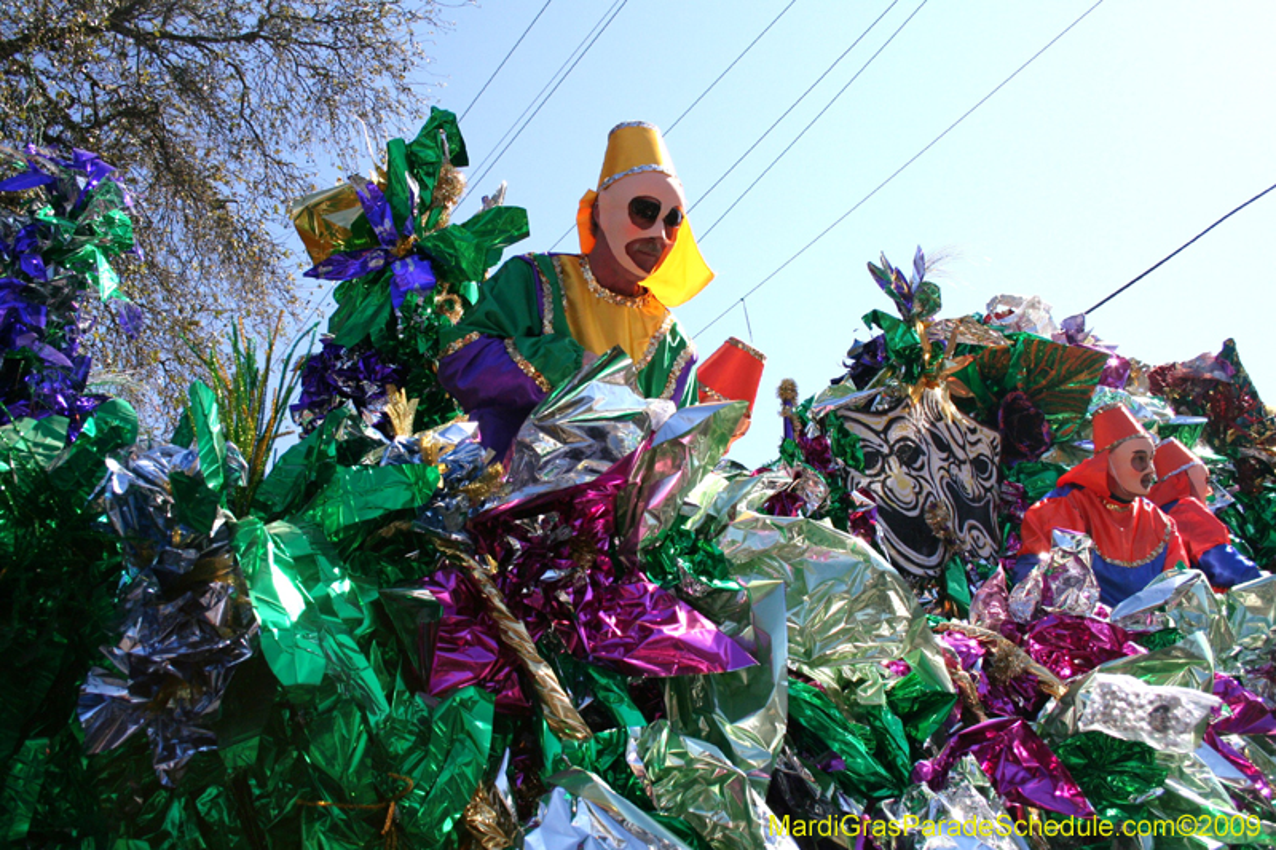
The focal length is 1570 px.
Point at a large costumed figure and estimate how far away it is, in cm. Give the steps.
Location: (586, 297)
Edge pixels: (474, 418), (681, 185)
Apparent size = sqrt((681 - 474)**2 + (418 - 185)**2) = 312 px
Actual size ~ 80.5 cm
Distance = focal length * actual size / apparent size = 1570 * 80.5 / 312 = 405.1 cm
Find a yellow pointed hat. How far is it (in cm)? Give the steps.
Location: (637, 160)
Edge pixels: (613, 128), (686, 302)
Apparent size = sqrt((686 - 613)**2 + (302 - 128)**2) = 189 px
Actual size ~ 50.9 cm
Distance = focal length * actual size / apparent size = 1570 * 50.9 / 189 = 422.8 cm
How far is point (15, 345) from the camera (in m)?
3.68
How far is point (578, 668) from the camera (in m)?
3.06
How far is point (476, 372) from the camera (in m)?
3.68
